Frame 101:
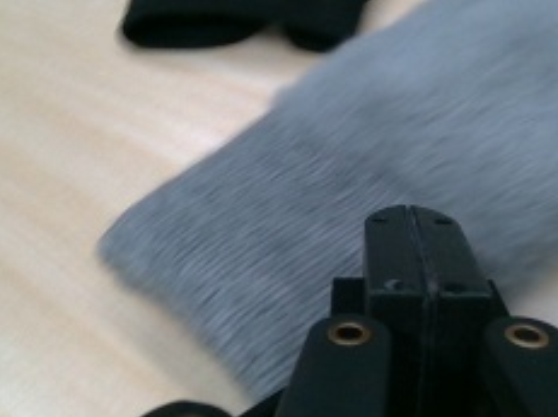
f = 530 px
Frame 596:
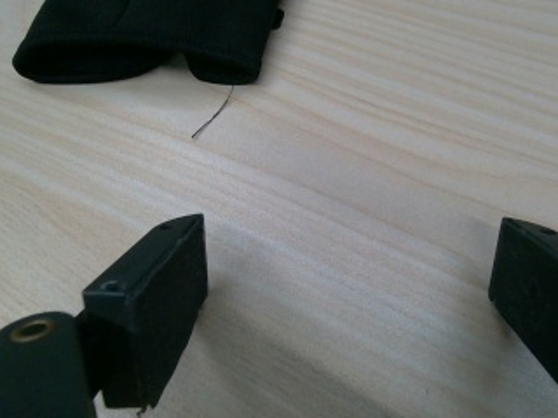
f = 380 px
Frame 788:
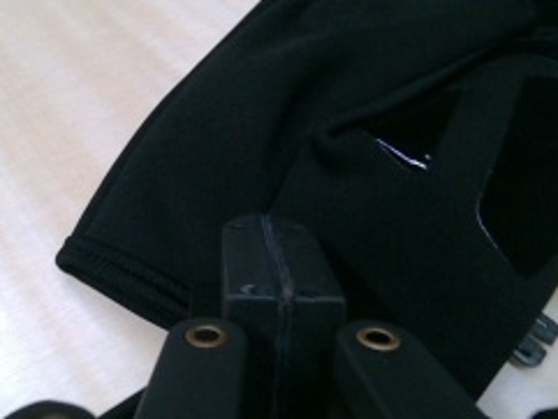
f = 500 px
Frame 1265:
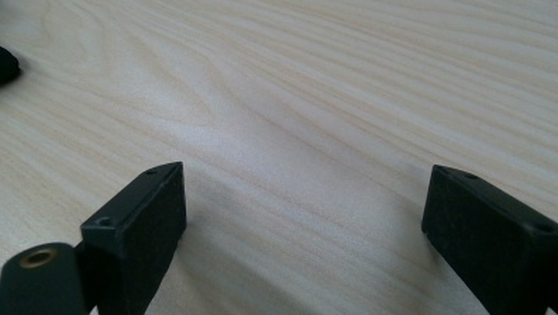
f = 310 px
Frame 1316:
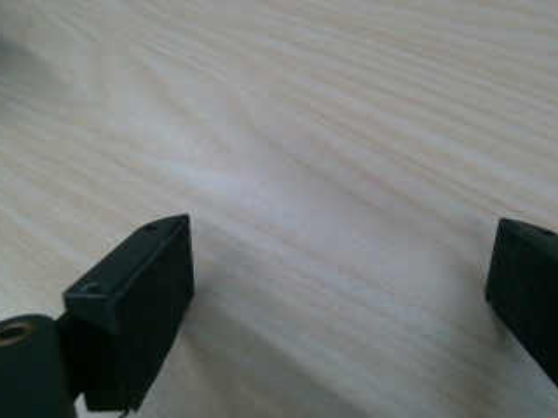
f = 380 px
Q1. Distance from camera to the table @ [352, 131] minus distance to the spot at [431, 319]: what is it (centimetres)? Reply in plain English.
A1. About 3.1 centimetres further away.

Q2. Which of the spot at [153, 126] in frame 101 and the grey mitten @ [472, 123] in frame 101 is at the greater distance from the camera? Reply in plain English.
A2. The spot at [153, 126] in frame 101 is the more distant one.

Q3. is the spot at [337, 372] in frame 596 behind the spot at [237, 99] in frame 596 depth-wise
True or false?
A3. False.

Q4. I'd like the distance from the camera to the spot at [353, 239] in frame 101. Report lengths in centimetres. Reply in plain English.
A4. That's 13.9 centimetres.

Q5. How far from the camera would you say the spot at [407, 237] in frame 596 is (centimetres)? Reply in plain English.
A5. The camera is 11.1 centimetres from the spot at [407, 237] in frame 596.

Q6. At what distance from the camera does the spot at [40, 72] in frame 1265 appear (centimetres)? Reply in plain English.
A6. Roughly 13.5 centimetres from the viewpoint.

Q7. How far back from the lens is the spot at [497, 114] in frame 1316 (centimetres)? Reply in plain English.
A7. Its depth is about 13.0 centimetres.

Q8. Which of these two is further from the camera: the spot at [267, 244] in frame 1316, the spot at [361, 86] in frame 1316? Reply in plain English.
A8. That would be the spot at [361, 86] in frame 1316.

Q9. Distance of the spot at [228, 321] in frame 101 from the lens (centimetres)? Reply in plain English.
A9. I'd say 12.6 centimetres.

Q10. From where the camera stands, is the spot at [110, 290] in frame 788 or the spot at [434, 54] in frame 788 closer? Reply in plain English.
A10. That's the spot at [110, 290] in frame 788.

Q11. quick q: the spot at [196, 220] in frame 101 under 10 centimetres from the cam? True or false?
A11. False.

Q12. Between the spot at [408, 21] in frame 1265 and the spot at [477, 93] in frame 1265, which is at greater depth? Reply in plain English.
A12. The farther one is the spot at [408, 21] in frame 1265.

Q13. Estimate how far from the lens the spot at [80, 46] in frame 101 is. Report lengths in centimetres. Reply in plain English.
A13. I'd estimate 21.3 centimetres.

